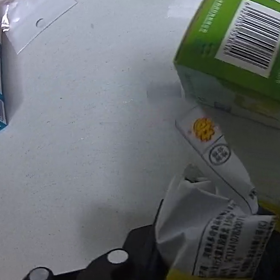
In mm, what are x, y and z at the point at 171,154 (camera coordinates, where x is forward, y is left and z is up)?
(136, -16, -7)

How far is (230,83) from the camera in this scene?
0.297 ft

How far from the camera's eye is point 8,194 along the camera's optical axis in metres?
0.156

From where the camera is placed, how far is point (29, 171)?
15.5cm

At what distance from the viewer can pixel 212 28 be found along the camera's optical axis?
9.4 centimetres

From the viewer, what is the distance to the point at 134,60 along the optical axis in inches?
6.09

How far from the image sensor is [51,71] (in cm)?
16.9

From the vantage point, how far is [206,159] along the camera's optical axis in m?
0.094

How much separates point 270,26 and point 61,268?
16.2cm

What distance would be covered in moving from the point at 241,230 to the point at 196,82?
0.062 metres

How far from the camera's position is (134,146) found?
0.142m

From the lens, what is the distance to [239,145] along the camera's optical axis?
0.128m

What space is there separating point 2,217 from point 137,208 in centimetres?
9.5

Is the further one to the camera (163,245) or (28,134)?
(28,134)

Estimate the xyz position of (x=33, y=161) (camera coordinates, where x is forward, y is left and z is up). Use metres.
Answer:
(0.156, 0.068, -0.013)

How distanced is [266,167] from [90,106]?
0.105 m

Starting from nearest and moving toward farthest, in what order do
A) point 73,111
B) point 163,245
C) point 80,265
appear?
point 163,245 → point 80,265 → point 73,111

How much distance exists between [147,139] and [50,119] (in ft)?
0.215

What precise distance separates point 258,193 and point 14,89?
173 millimetres

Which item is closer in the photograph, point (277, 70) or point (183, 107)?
point (277, 70)

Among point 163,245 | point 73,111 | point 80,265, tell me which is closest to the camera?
point 163,245

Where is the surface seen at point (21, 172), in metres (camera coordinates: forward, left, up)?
(0.156, 0.077, -0.020)
